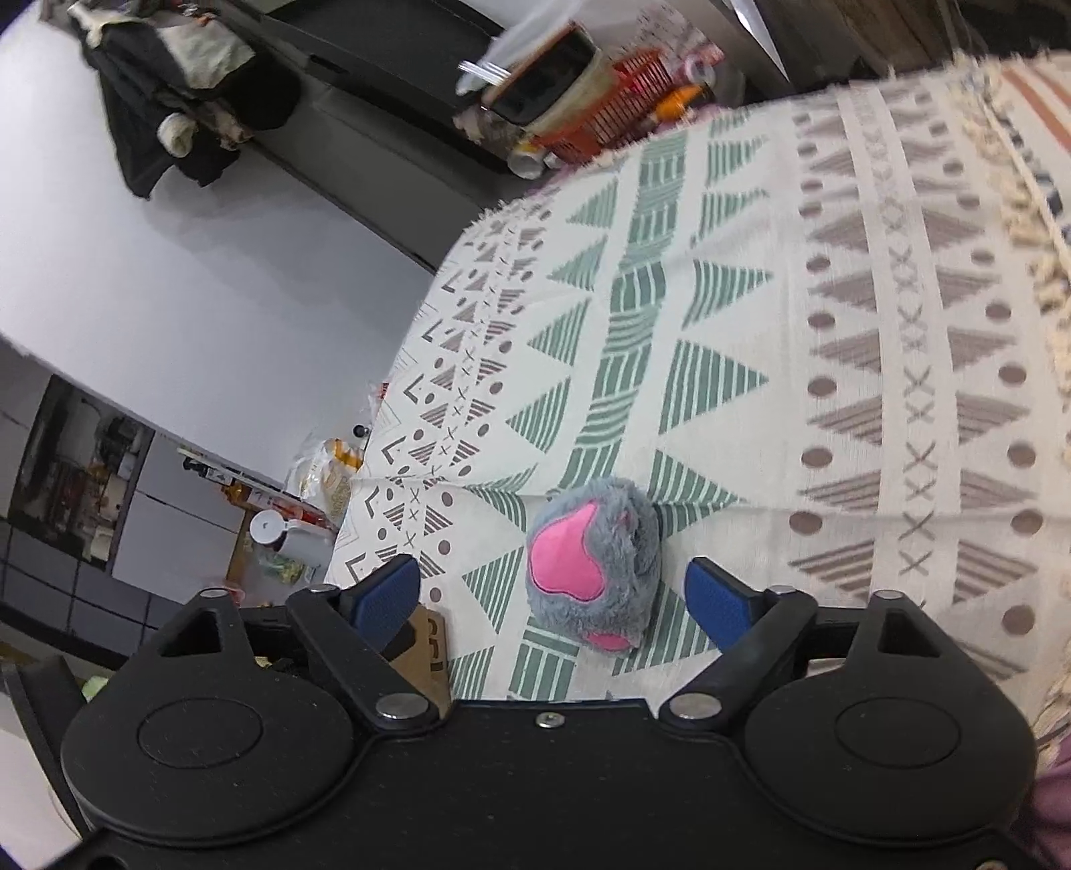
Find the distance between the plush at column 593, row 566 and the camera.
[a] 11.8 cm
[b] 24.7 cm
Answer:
b
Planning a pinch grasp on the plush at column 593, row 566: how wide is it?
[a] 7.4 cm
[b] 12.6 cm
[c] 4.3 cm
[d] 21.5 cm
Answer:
a
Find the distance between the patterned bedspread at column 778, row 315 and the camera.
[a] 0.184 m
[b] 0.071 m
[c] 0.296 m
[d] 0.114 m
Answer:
c
